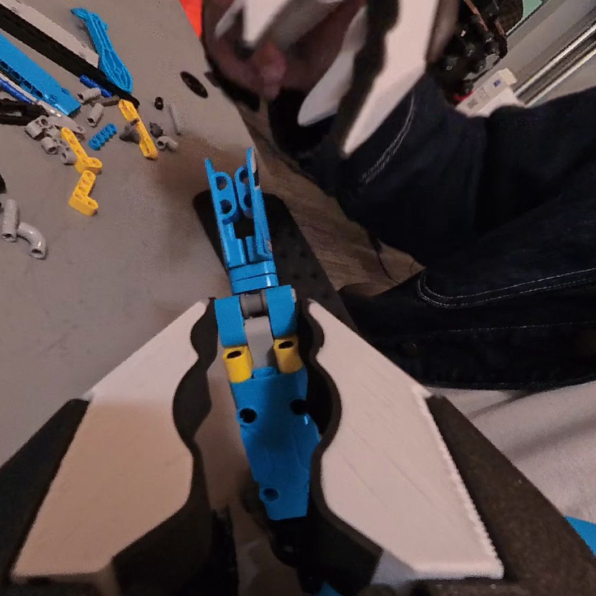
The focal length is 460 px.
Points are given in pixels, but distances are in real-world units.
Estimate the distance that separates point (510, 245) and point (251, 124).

approx. 207.3cm

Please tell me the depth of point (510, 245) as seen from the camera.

approx. 36.8cm

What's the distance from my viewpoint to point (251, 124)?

approx. 225.4cm

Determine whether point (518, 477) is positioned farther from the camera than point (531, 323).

no

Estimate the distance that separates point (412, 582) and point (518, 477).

approx. 2.8cm

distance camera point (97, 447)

approx. 7.6cm

